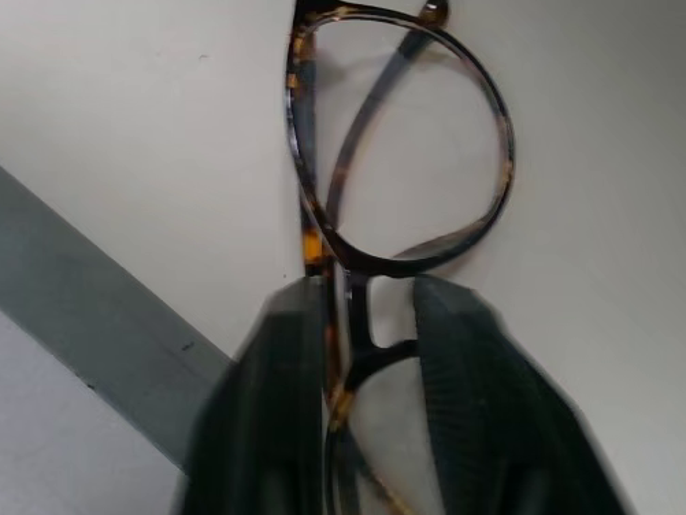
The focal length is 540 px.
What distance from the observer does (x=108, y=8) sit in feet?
0.416

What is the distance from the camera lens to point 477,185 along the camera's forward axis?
0.362 ft

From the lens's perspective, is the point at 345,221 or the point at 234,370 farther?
the point at 345,221

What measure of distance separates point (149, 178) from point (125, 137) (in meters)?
0.012

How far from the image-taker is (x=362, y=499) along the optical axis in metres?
0.111

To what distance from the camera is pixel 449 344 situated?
8.2cm

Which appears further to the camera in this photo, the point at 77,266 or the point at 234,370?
the point at 77,266

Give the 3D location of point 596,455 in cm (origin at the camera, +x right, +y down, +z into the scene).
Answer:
(3.2, 2.5, 6.9)

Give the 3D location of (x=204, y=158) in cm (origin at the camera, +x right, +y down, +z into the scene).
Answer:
(-3.2, -2.3, 12.3)

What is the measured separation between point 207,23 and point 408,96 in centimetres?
5.0

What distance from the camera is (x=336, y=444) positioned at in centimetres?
11.0

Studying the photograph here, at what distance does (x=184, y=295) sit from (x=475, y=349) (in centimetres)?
7.4

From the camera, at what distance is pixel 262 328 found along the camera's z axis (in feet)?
0.266

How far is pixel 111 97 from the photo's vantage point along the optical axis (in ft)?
0.419

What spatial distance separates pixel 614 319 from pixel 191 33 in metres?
0.110

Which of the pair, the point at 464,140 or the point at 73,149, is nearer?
the point at 464,140

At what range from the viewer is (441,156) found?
0.366ft

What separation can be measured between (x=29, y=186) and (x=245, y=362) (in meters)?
0.095

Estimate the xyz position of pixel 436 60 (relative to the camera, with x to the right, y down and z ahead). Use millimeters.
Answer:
(19, -41, 111)

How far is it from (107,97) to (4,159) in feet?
0.114

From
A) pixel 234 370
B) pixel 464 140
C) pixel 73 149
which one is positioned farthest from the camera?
pixel 73 149

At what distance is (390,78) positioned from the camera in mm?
112

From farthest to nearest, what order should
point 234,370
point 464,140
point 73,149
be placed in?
point 73,149
point 464,140
point 234,370
